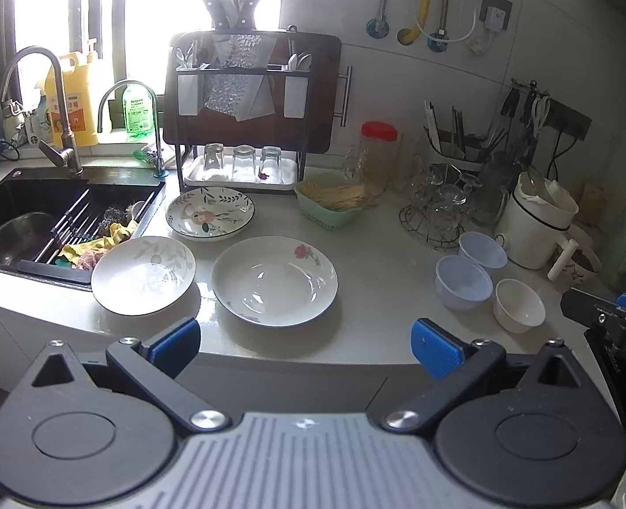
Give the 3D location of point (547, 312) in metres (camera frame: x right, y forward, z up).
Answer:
(0.508, 0.583, -0.129)

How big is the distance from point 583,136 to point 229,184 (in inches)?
44.80

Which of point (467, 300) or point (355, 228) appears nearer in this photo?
point (467, 300)

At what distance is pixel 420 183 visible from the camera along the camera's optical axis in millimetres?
714

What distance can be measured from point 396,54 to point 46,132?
1.11 m

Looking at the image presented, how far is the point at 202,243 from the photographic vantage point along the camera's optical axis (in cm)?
61.8

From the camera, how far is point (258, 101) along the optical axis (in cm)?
64.0

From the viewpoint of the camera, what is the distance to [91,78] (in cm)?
69.0

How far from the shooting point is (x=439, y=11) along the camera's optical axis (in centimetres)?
60.0

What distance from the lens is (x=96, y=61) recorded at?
2.246ft

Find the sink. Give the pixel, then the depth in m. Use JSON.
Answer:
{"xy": [43, 214], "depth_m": 0.785}

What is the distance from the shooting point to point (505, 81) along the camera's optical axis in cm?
71.8

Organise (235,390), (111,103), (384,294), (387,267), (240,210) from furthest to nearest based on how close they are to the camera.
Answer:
(111,103)
(240,210)
(387,267)
(384,294)
(235,390)

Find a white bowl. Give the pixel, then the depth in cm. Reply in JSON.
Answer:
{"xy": [520, 305], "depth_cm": 57.2}

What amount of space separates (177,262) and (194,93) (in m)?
0.35

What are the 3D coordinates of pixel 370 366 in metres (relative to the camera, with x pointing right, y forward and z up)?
(0.085, 0.468, -0.165)

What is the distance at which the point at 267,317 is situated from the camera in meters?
0.50

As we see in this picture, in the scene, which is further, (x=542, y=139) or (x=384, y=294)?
(x=542, y=139)

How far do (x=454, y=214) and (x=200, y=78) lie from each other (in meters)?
0.59

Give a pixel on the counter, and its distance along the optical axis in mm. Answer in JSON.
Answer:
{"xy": [378, 272], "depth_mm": 618}
